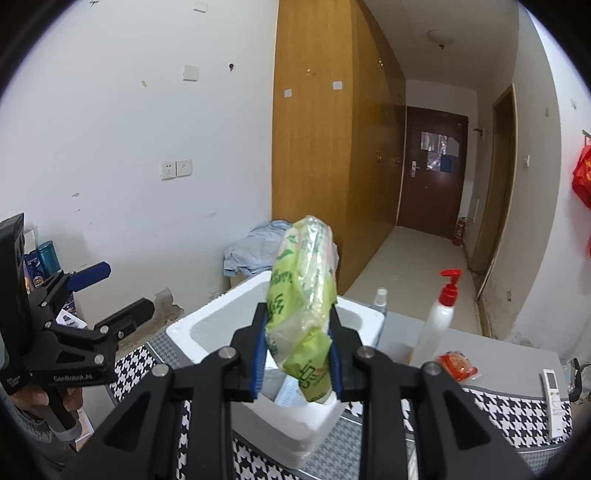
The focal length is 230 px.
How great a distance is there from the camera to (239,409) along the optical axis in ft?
0.498

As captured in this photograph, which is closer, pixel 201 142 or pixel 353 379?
pixel 353 379

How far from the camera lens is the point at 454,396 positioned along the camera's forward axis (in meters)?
0.046

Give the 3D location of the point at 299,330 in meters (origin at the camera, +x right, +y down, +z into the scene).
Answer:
(0.002, 0.031, 0.086)

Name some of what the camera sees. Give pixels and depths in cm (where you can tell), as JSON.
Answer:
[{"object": "remote", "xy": [554, 399]}, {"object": "white foam box", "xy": [207, 332], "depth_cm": 23.2}, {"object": "green soft tissue pack", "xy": [303, 295], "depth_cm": 9.7}, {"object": "small spray bottle", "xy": [381, 299], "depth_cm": 34.3}, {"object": "red snack packet", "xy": [458, 366], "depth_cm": 28.8}]

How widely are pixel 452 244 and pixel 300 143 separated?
2.874 meters

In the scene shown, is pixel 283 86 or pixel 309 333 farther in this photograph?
pixel 283 86

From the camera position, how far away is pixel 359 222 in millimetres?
1683

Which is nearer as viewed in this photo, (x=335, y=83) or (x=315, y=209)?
(x=335, y=83)

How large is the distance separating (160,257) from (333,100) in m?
1.316

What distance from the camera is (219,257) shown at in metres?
1.363

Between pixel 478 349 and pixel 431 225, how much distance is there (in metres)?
3.458

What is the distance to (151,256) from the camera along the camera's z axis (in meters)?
0.966

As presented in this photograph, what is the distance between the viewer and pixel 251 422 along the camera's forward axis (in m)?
0.151

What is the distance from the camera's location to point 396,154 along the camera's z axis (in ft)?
8.500

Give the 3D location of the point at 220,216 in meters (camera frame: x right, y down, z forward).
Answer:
(-0.449, -0.209, 1.285)

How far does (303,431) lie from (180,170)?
1.167m

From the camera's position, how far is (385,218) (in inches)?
103.73
